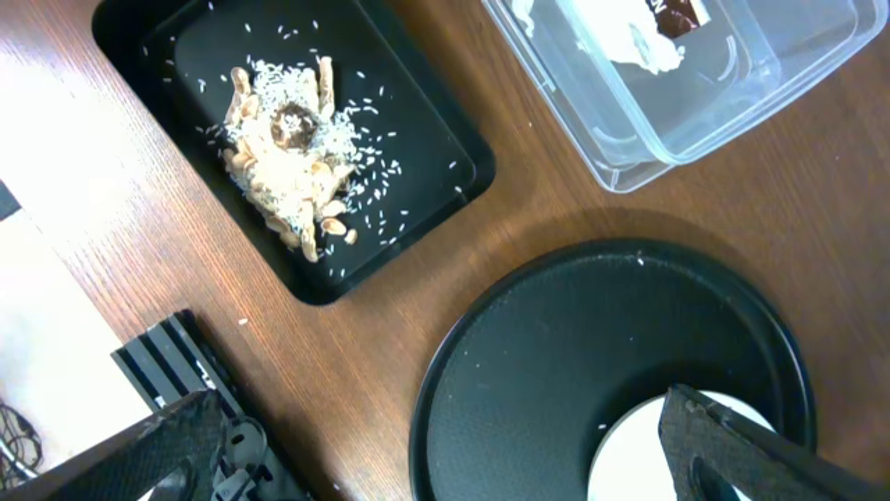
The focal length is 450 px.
Input: Figure out whether the black tray at <622, 319> lies left or right of the hand.
Output: right
Input: How far to go forward till I'm level with the black tray at <622, 319>?
Output: 26.4 centimeters
